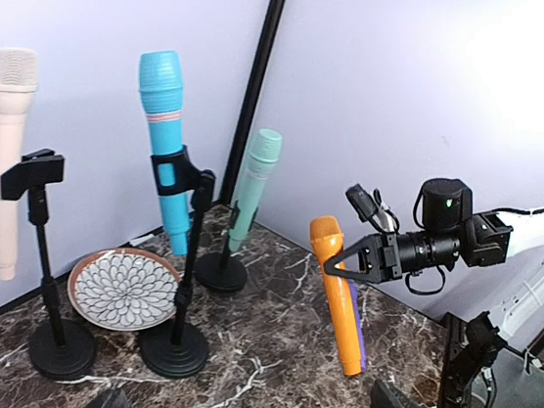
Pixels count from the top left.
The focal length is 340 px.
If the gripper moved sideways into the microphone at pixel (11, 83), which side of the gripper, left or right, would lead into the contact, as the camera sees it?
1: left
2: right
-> 1
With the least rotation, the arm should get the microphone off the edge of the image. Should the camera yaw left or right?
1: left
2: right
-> 2
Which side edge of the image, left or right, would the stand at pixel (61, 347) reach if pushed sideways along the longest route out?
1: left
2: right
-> 2
